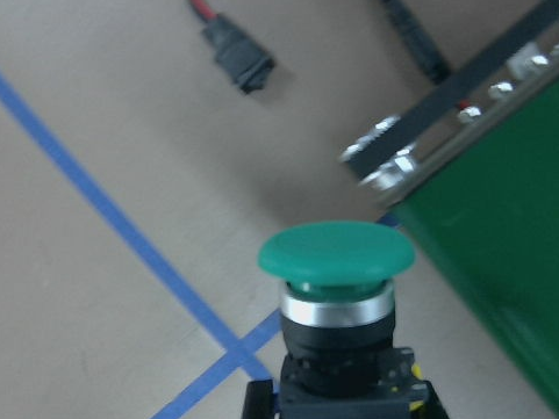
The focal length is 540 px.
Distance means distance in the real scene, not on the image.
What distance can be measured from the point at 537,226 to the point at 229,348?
166mm

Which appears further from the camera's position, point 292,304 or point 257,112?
point 257,112

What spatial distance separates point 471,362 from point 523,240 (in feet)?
0.329

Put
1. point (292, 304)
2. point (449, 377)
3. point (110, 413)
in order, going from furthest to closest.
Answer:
point (110, 413) → point (449, 377) → point (292, 304)

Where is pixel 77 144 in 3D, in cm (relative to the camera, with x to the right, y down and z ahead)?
(-10.6, -3.4, 28.7)

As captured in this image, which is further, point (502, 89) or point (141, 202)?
point (141, 202)

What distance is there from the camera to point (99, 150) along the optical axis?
0.285 meters

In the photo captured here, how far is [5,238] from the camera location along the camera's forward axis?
29.7 cm

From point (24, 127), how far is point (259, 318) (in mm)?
160

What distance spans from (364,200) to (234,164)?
0.225ft

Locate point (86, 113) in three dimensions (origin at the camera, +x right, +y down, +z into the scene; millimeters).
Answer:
(-100, -50, 284)

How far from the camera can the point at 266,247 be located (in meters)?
0.148

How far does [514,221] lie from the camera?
0.193 m

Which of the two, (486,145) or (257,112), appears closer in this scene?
(486,145)

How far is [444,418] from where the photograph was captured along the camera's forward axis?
13.1 cm

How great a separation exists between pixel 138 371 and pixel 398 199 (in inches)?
7.02

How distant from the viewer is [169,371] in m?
0.290

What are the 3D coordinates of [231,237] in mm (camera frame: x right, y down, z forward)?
(-25, 15, 280)

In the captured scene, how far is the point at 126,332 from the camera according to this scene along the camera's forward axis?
292mm

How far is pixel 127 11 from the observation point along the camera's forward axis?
0.277 metres

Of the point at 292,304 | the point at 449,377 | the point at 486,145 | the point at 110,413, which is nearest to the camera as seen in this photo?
the point at 292,304

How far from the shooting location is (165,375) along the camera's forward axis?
0.954 ft

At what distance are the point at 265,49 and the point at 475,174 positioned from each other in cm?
12.8
